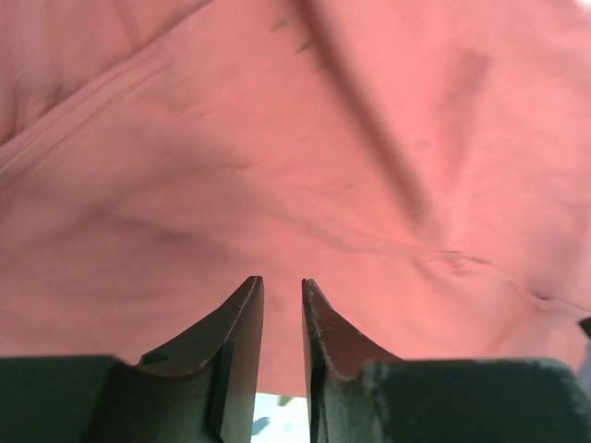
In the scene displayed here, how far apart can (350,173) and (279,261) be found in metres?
0.063

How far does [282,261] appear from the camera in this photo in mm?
199

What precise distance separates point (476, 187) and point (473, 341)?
0.153 meters

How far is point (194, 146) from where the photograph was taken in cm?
15.8

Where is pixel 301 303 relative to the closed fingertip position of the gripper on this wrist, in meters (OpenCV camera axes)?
(0.008, 0.022, 0.066)

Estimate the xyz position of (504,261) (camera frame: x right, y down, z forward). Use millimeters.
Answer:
(177, 32, 311)

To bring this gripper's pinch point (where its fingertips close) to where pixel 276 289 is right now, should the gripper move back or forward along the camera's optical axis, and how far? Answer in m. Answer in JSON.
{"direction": "forward", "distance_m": 0.055}

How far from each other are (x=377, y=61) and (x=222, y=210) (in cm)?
11.3

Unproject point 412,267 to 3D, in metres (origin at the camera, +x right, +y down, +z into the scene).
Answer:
(0.078, 0.030, 0.254)

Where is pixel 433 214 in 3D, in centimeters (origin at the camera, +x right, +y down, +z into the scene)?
(9.1, -0.7, 24.7)

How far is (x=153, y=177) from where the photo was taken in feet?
0.506

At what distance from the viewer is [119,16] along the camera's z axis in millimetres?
132

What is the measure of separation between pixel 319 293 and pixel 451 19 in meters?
0.182

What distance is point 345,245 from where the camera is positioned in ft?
0.713

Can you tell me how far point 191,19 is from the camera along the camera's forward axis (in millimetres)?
142

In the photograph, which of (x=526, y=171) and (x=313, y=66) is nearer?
(x=313, y=66)

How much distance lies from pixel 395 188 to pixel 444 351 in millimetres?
170

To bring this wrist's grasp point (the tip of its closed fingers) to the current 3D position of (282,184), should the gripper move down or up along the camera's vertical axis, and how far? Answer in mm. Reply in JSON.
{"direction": "up", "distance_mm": 45}

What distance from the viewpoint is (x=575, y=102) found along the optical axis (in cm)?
28.9

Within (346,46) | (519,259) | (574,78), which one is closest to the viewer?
(346,46)

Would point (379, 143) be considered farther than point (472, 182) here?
No

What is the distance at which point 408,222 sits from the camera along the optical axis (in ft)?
0.780

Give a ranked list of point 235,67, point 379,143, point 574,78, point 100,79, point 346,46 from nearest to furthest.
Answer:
point 100,79, point 235,67, point 346,46, point 379,143, point 574,78

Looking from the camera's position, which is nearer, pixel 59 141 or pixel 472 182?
pixel 59 141

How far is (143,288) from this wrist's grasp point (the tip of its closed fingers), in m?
0.068

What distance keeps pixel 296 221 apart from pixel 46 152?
0.115 meters

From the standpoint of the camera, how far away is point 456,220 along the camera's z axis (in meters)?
0.261
